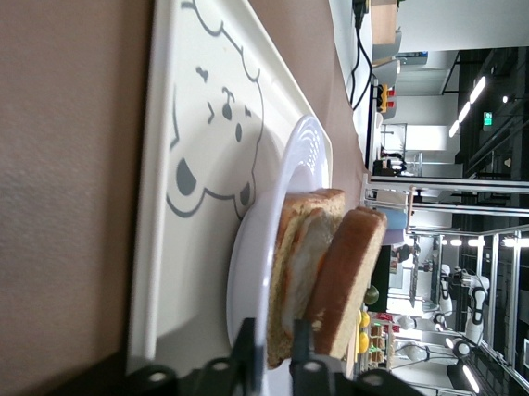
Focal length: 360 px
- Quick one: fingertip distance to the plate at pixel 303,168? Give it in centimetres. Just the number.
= 11.3
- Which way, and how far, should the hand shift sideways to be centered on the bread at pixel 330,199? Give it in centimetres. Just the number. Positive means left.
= -3.0
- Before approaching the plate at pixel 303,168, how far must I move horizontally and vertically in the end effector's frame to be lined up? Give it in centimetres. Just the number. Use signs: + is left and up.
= -1.3, 8.7
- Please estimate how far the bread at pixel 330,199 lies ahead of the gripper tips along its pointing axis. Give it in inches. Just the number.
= 3.0
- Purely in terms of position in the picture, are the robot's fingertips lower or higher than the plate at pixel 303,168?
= lower
